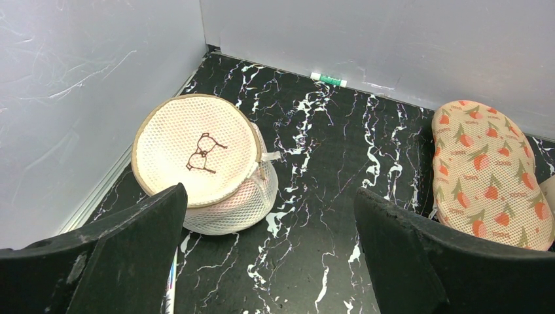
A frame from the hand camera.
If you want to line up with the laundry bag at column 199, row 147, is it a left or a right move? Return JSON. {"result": "left"}
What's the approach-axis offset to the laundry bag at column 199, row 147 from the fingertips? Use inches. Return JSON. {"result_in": 6.5}
